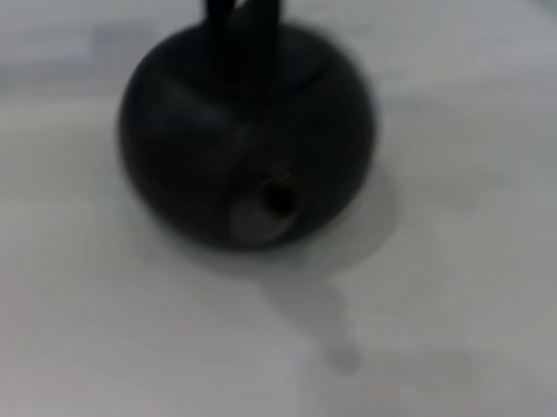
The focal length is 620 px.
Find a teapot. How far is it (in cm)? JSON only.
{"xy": [245, 147], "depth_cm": 26.3}
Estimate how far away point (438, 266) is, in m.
0.307
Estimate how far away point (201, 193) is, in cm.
27.3
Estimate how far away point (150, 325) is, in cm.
28.3
